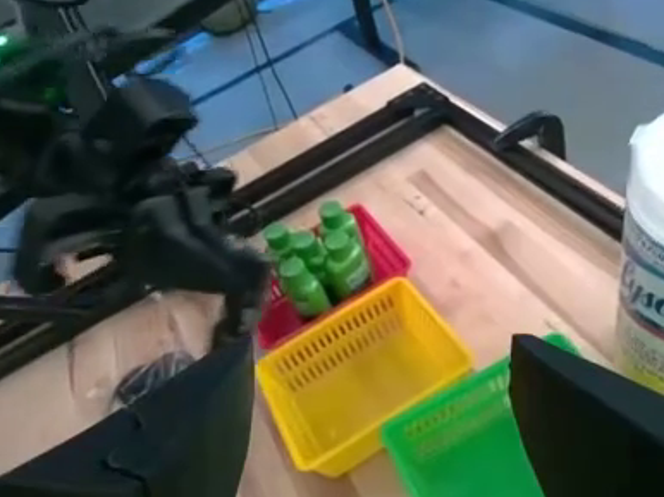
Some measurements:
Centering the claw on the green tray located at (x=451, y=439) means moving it 7.6 centimetres to the right and 22.4 centimetres down.
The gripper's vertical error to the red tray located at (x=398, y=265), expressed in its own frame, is 13.0 centimetres down.
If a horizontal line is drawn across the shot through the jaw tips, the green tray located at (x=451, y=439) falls below it.
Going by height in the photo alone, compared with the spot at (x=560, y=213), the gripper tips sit lower.
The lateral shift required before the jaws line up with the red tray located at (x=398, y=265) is 4.4 centimetres to the right.
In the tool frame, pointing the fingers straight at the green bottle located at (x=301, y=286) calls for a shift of 4.3 centimetres to the left and 13.2 centimetres down.
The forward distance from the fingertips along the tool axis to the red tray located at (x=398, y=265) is 39.2 centimetres.
